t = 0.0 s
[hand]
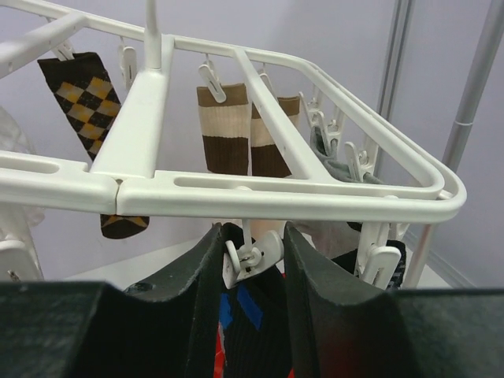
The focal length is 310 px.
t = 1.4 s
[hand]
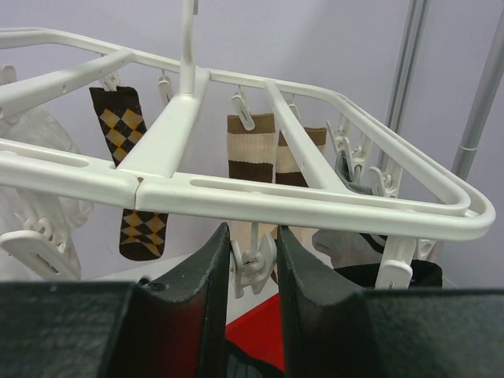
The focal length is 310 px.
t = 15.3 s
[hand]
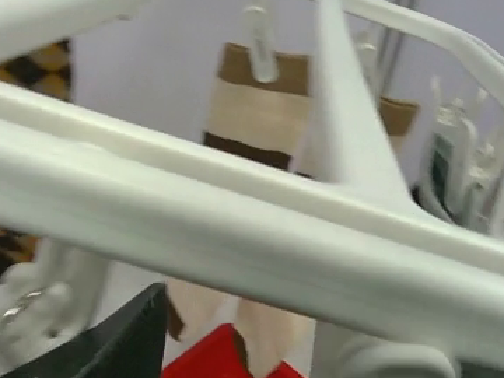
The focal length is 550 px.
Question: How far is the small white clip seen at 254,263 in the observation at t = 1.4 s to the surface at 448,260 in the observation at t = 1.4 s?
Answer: 0.761 meters

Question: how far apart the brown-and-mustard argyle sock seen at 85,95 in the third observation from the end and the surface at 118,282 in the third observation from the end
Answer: 0.518 meters

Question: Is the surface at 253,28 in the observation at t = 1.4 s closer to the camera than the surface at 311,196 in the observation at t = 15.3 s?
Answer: no

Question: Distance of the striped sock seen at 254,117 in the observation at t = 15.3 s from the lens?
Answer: 0.399 meters

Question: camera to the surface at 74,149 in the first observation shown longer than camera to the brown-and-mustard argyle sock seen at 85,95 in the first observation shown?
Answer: yes

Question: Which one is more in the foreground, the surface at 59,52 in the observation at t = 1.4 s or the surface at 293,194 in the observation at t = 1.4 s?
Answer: the surface at 293,194 in the observation at t = 1.4 s

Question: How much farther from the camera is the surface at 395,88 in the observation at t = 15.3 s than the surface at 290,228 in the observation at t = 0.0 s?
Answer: 0.744 meters

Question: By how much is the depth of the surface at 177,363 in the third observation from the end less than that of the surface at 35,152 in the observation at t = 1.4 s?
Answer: 0.076 meters

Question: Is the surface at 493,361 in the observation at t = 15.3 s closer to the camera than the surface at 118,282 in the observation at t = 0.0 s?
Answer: yes

